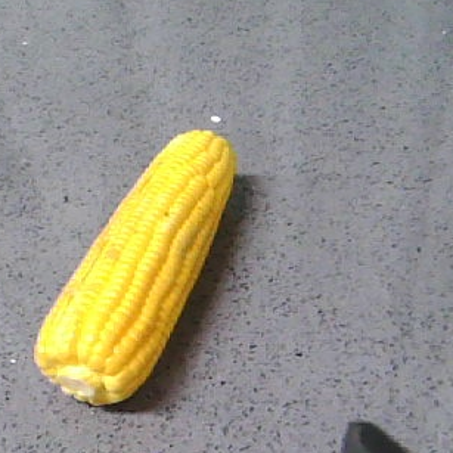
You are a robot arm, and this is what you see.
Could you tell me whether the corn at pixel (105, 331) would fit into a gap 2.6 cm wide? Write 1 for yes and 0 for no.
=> 0
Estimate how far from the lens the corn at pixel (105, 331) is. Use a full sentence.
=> The camera's distance to the corn at pixel (105, 331) comes out to 28.6 cm.
